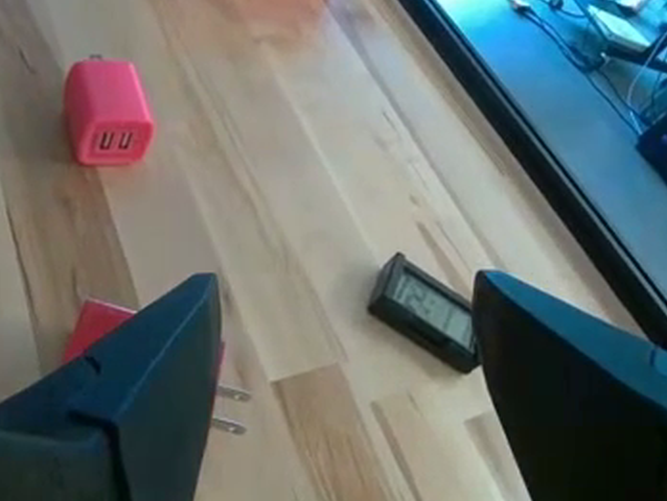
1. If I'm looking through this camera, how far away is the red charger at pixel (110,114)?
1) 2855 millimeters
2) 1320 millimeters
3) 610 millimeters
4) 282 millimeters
4
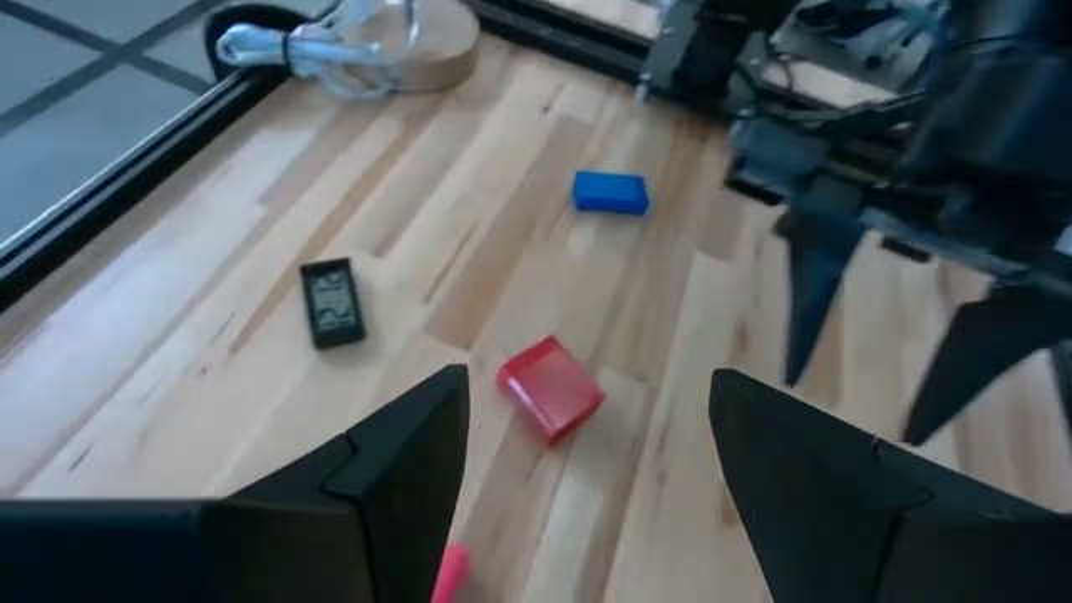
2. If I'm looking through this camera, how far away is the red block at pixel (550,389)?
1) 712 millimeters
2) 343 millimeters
2
